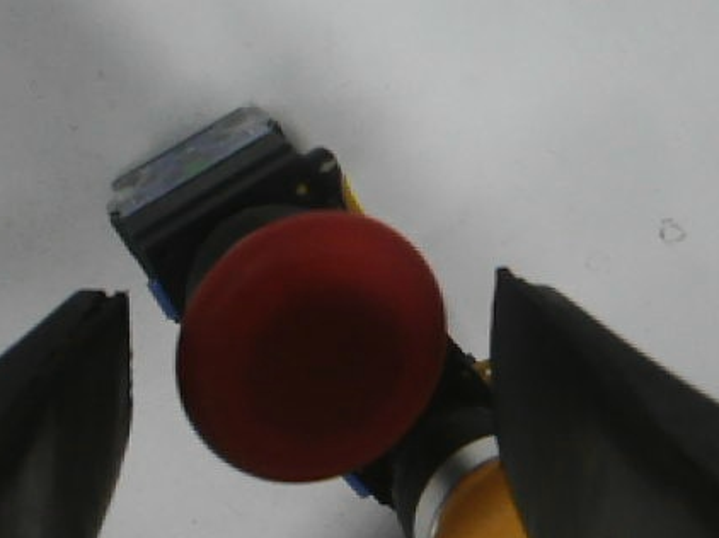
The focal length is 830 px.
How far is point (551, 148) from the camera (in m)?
0.207
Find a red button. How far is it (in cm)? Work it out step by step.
Pixel: (312, 349)
Endpoints: (212, 446), (412, 247)
Apparent span = sqrt((412 - 212)**2 + (446 - 247)**2) = 282 px
Real span ~ 3.8 cm
Distance from the camera = focal length * real span / apparent span = 830 * 3.8 / 282 = 11.2 cm
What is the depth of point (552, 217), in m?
0.212
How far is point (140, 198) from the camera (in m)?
0.158
